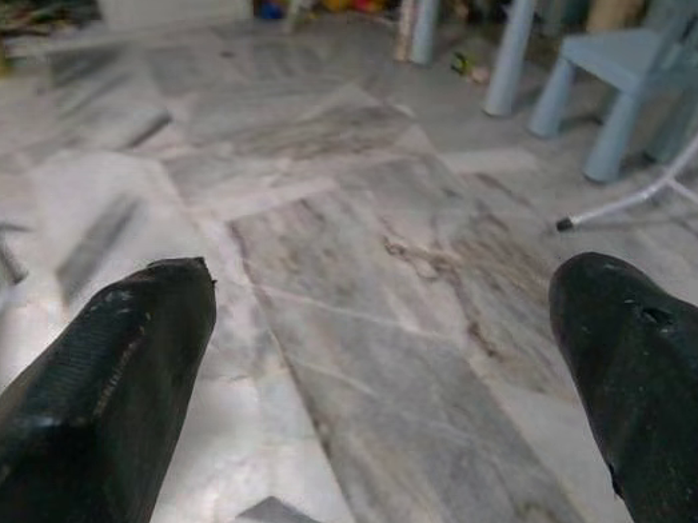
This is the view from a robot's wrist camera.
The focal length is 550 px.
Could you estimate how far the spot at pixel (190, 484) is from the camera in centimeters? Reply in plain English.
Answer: It's about 83.7 centimeters away.
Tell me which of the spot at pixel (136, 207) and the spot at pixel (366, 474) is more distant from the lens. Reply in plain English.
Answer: Farther: the spot at pixel (136, 207)
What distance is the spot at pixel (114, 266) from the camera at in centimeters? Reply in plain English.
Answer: It's about 116.6 centimeters away.
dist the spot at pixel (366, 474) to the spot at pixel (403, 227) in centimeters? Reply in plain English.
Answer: Straight line: 60.9 centimeters.
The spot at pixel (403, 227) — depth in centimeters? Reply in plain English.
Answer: Maybe 129.5 centimeters.
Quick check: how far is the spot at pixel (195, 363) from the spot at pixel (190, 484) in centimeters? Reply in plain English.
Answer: Just about 83.1 centimeters.
